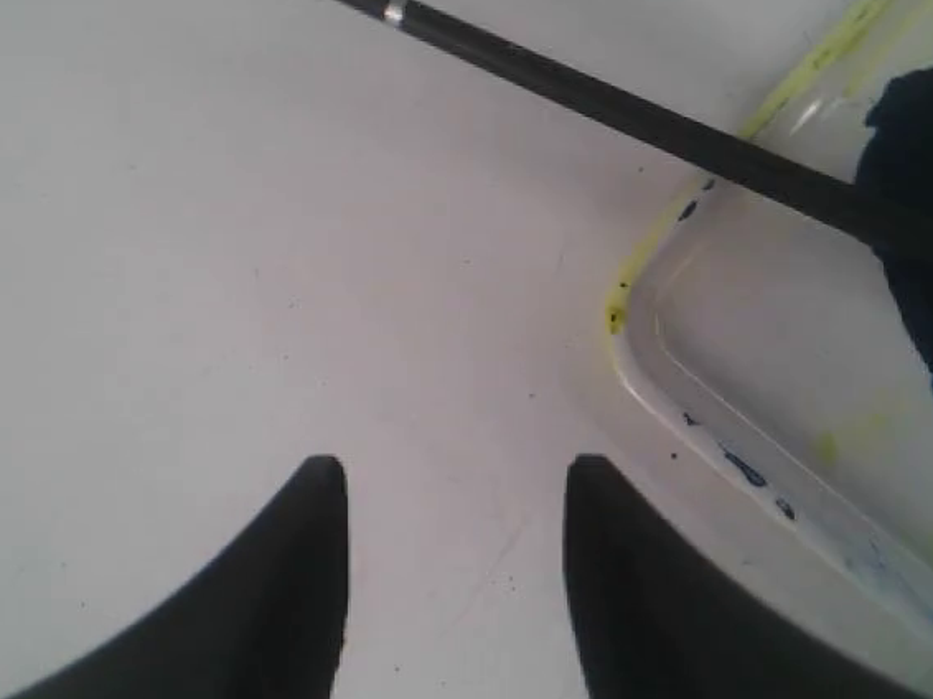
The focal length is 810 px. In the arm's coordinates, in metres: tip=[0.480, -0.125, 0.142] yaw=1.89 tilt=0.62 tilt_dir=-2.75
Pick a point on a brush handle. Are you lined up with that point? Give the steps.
Brush handle: pixel (892, 228)
Going straight down, the gripper lands at: (471, 515)
Error right in the picture ~ 0.127 m
Error up in the picture ~ 0.085 m
Picture right, in the arm's axes = (cos(yaw), sin(yaw)) = (cos(1.89), sin(1.89)) = (-0.314, 0.949)
Picture up, in the arm's axes = (-sin(yaw), cos(yaw)) = (-0.949, -0.314)
Move = error right * picture right + error up * picture up = 0.127 * (-0.314, 0.949) + 0.085 * (-0.949, -0.314) = (-0.121, 0.094) m
Goal = tip + move = (0.480, -0.125) + (-0.121, 0.094) = (0.359, -0.031) m
Distance to move = sqrt((-0.121)**2 + 0.094**2) = 0.153 m
Lined up (within 0.02 m)? 0.153 >= 0.02, so no
